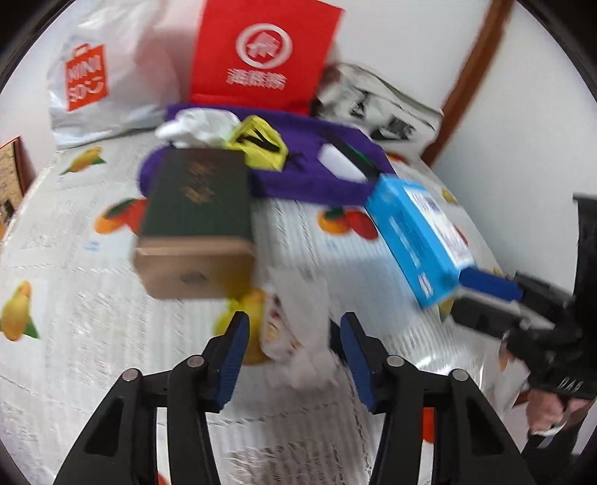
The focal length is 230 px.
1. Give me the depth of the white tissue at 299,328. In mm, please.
approximately 168 mm
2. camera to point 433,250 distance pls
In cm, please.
approximately 20.2 cm
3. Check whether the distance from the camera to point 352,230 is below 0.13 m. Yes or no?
no
